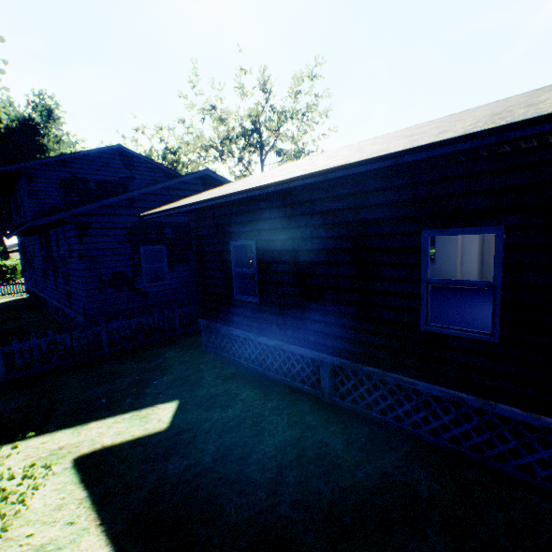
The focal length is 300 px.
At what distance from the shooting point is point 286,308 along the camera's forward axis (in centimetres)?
698

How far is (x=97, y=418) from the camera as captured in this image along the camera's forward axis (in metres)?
6.33

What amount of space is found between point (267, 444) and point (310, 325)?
2478mm

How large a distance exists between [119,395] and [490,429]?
792cm

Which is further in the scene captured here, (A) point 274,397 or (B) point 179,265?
(B) point 179,265

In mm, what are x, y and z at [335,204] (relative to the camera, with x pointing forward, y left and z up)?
(5703, -1131, 1356)

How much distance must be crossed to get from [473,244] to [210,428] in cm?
1265

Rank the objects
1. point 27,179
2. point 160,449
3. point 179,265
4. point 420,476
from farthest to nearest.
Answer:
point 27,179 → point 179,265 → point 160,449 → point 420,476

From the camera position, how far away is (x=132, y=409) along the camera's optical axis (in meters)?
6.62

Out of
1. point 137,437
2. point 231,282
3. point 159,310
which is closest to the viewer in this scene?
point 137,437

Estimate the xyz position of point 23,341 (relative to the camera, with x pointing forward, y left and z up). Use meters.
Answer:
(8.34, 7.01, -1.84)

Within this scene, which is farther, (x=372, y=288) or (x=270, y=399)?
(x=270, y=399)

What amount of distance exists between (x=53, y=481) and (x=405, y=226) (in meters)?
6.86

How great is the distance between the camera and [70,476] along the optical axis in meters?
4.73

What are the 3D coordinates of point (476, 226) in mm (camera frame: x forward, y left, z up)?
(4132, -2775, 677)

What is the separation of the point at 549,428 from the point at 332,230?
4221 millimetres

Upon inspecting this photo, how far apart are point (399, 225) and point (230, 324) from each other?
5.54 m

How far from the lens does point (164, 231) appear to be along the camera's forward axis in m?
12.4

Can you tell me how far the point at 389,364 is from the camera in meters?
5.30

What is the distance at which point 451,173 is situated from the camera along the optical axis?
14.0 feet

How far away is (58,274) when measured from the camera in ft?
44.2

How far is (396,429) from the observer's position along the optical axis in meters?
5.40

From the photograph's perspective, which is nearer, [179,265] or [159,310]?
[159,310]
